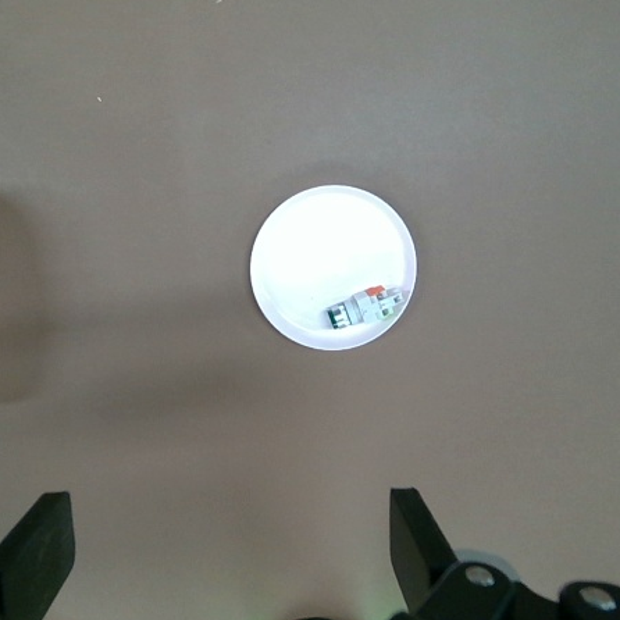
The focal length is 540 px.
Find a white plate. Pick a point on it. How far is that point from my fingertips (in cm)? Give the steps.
Where the fingertips would meet: pixel (231, 499), depth ≈ 16.4 cm
White plate: pixel (334, 242), depth ≈ 60.9 cm
Forward = object depth − fingertip depth = 60.9 − 16.4 = 44.5 cm
Right of the fingertips ≈ 8.6 cm
Down from the fingertips ≈ -12.9 cm
Total distance = √(forward² + right² + down²) = √(44.5² + 8.6² + (-12.9)²) = 47.1 cm
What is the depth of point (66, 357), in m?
0.651
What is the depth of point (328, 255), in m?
0.612
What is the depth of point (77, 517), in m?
0.688
